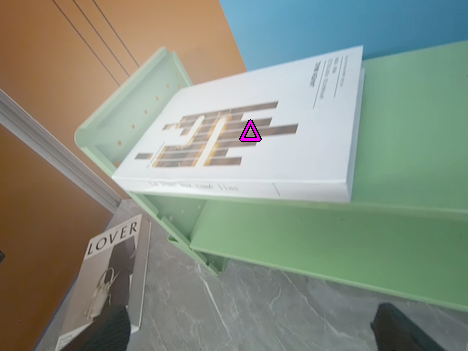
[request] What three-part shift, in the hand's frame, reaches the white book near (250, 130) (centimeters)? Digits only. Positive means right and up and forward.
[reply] +0.2, +0.9, +18.5
